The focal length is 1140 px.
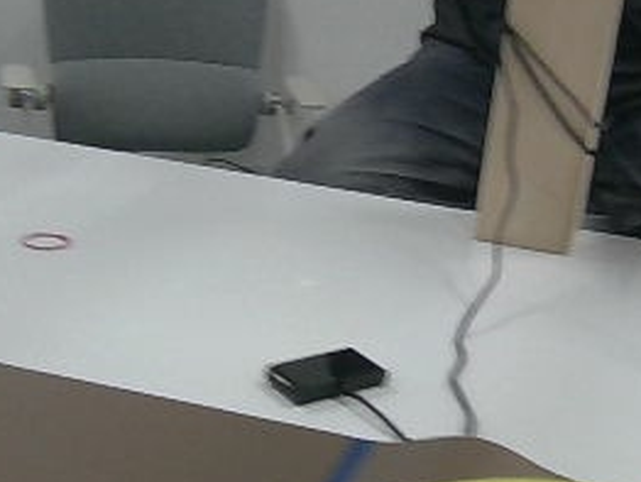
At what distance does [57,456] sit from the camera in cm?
48.4

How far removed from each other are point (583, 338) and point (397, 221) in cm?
29.0

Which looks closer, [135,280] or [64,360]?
[64,360]

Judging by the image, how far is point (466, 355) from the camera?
2.795 ft

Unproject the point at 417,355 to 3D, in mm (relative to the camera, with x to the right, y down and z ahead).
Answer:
(72, 86, 845)

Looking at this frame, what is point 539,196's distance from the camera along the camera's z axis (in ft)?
3.500

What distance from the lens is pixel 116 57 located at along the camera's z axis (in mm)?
2223

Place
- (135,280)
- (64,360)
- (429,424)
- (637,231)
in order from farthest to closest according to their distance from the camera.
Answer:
(637,231) → (135,280) → (64,360) → (429,424)

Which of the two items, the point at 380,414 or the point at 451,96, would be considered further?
the point at 451,96

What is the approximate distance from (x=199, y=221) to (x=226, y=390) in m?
0.346

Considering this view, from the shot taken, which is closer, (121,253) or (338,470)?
(338,470)

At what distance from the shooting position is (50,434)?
50.0cm

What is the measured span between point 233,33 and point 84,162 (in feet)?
3.624

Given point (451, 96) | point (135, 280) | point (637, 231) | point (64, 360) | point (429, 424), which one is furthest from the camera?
point (451, 96)

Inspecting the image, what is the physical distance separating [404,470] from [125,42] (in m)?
1.844

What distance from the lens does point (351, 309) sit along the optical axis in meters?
0.914

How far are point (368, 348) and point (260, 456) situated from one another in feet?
1.184

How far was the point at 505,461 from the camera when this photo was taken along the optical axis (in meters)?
0.486

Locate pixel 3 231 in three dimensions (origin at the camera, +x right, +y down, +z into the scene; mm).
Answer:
(-274, -8, 1026)

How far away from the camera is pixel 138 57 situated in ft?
7.342

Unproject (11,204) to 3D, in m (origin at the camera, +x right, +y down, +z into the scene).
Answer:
(-0.286, -0.033, 1.097)

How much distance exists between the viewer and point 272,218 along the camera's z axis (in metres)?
1.114

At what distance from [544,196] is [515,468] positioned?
61.5 cm
